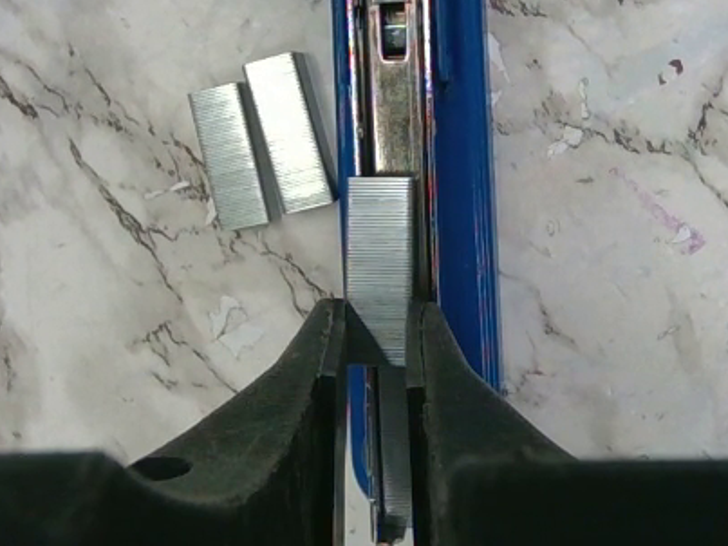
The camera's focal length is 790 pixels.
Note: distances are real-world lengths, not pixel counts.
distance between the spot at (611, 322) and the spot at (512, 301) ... 23 millimeters
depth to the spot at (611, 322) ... 179 millimeters
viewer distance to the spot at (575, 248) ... 176 millimeters
